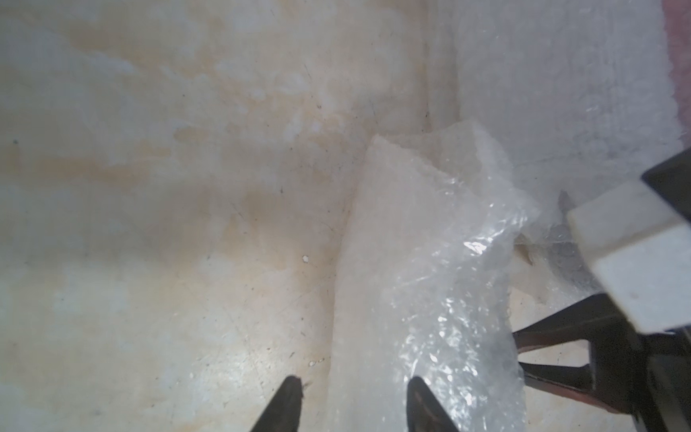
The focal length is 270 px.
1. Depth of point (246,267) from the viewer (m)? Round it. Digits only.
0.14
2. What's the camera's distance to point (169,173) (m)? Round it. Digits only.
0.13
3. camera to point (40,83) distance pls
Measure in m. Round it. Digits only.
0.11
